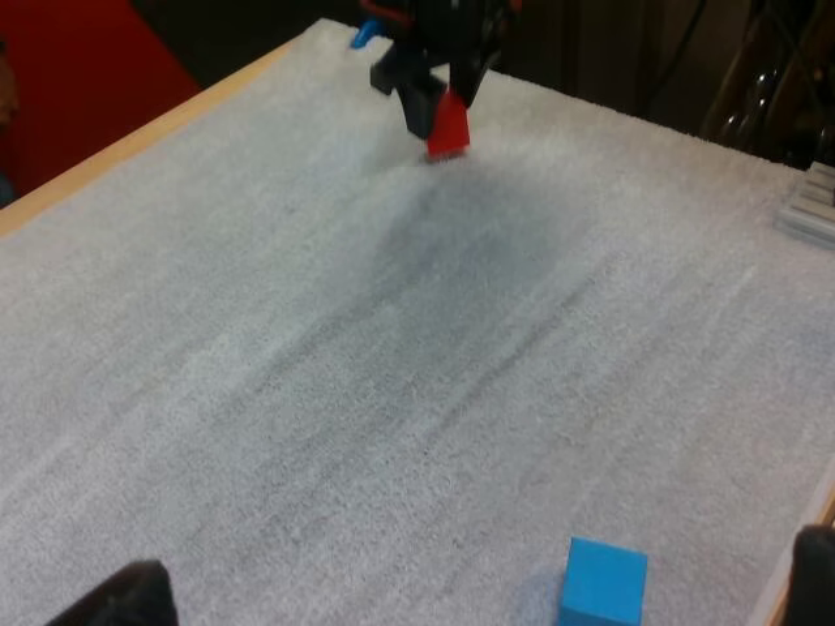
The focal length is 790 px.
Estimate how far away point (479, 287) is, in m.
0.55
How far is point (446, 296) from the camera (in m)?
0.55
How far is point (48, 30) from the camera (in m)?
1.03
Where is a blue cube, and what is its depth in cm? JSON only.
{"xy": [603, 582], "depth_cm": 38.3}
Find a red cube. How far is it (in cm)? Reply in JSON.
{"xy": [446, 127], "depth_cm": 62.6}
